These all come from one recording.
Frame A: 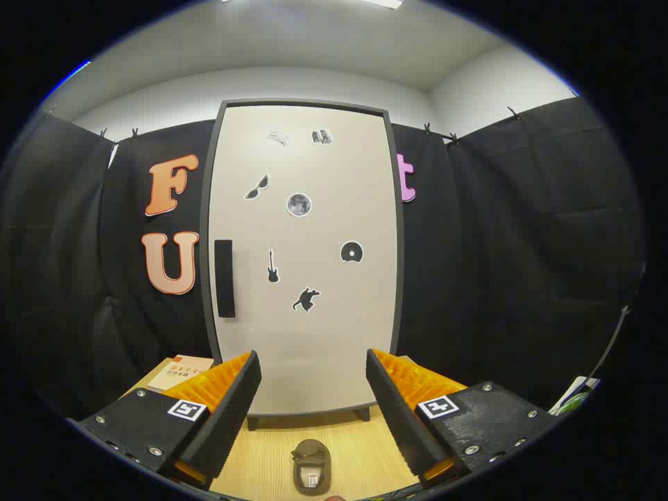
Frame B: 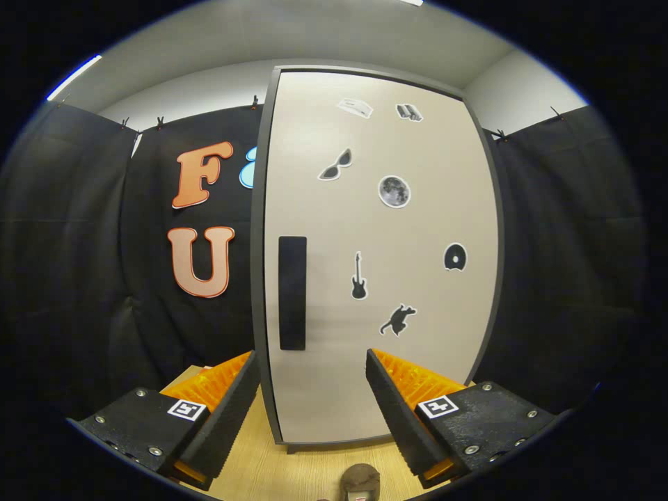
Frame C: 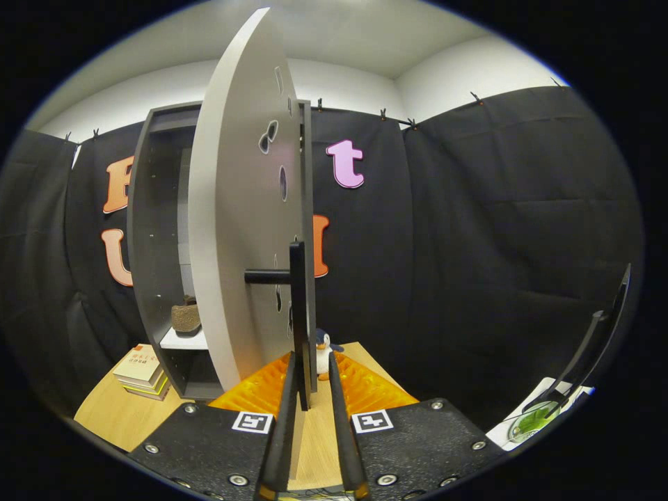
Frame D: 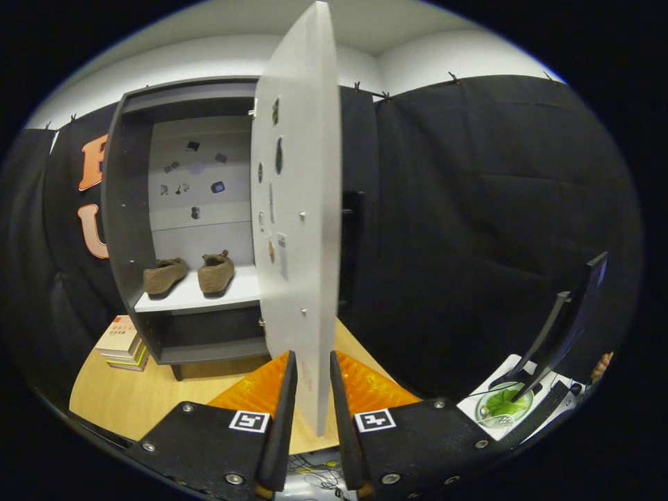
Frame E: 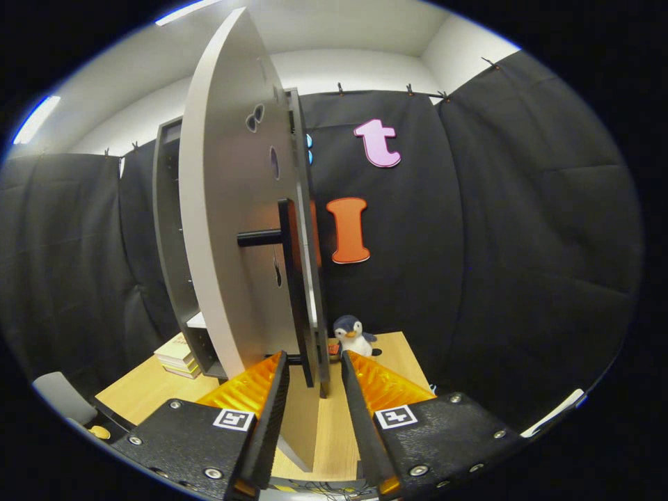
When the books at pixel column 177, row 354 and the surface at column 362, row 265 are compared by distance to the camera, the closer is the books at pixel column 177, row 354.
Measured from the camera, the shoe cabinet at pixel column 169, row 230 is four hundred sixty-two millimetres away.
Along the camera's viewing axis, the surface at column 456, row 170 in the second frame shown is two hundred eighty-six millimetres out.
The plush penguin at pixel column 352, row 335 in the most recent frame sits six hundred ninety-six millimetres from the camera.
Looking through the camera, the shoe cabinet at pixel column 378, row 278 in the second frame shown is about two hundred seventy-seven millimetres away.
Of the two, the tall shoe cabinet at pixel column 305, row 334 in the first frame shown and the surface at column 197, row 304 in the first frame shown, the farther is the surface at column 197, row 304 in the first frame shown.
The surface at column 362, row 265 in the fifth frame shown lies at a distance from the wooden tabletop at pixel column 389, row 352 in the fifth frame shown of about three hundred ninety-four millimetres.
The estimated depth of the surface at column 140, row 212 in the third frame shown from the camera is three hundred thirty-seven millimetres.
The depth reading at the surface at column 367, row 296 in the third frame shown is nine hundred ninety millimetres.
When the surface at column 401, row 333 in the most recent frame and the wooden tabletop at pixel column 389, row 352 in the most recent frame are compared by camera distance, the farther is the surface at column 401, row 333 in the most recent frame.
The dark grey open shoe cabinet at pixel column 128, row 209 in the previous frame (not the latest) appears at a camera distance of three hundred eighty-eight millimetres.
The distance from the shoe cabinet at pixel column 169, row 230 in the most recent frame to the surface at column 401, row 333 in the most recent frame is nine hundred thirty-five millimetres.
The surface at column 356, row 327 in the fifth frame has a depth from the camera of seven hundred five millimetres.
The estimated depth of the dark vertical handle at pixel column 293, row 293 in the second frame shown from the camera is two hundred forty-three millimetres.
